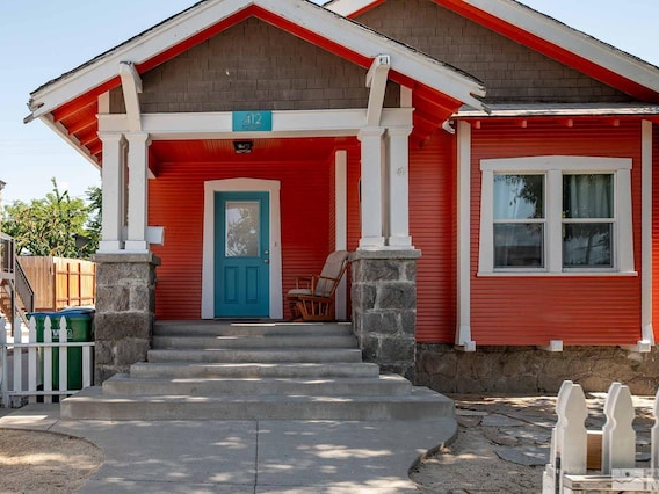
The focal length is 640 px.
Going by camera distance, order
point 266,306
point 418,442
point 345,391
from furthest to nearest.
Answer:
point 266,306, point 345,391, point 418,442

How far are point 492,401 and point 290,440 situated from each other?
3.43 metres

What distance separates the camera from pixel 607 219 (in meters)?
8.16

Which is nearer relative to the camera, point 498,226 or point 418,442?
point 418,442

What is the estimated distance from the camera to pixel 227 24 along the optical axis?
6959mm

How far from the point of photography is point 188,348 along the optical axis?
278 inches

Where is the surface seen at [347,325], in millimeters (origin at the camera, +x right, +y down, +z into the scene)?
(209, 912, 7441)

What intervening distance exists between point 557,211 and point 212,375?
4730 mm

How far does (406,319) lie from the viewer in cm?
684

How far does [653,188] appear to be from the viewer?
27.2 ft

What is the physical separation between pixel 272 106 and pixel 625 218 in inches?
184

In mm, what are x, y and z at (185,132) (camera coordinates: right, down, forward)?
(-1581, -1251, 6995)

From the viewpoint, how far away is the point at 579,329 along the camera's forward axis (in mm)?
8135

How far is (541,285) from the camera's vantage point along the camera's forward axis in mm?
8159

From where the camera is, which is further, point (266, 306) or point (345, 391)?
point (266, 306)

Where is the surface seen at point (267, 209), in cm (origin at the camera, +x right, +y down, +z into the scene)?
(-95, -58, 978)

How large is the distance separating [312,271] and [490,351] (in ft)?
9.51

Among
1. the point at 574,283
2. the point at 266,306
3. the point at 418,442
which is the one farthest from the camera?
the point at 266,306

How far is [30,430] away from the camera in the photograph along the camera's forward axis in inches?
219

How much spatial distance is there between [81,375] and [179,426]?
2.07m

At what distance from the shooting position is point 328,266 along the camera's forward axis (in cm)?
863

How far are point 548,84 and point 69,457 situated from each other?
731 cm

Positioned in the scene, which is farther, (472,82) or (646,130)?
(646,130)
